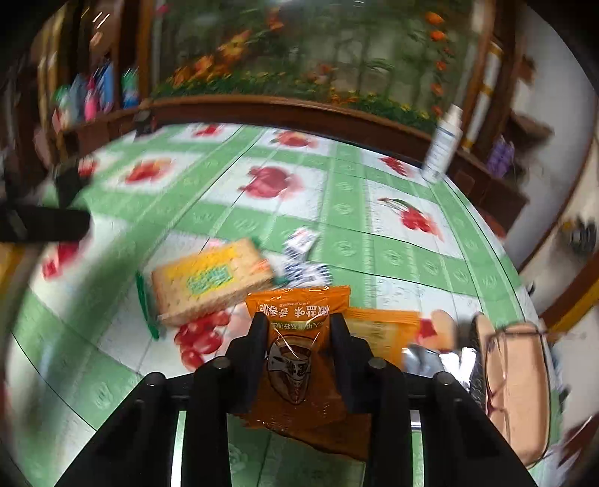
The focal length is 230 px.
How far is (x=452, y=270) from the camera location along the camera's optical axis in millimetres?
226

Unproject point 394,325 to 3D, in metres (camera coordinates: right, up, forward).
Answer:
(0.060, -0.041, 0.127)

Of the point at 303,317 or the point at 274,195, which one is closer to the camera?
the point at 303,317

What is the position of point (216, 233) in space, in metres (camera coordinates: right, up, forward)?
(-0.078, 0.024, 0.214)

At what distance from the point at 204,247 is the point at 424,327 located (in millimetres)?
208

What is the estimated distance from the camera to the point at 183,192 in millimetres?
259

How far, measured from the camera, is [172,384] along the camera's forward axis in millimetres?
66

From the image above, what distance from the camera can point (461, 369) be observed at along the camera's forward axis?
4.61 inches

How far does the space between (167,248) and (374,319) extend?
0.19m

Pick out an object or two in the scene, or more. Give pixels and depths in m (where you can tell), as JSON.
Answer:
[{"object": "pink case", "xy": [518, 385]}, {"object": "orange snack packet", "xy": [299, 351], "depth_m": 0.109}]

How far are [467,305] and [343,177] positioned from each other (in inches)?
9.83

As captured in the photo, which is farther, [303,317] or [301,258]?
[301,258]

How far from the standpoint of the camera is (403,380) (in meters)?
0.06

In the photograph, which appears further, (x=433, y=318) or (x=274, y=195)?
(x=274, y=195)

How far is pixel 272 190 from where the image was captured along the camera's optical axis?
0.918ft

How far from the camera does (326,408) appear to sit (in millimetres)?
94

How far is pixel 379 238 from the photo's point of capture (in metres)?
0.24

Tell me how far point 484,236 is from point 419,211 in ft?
0.39
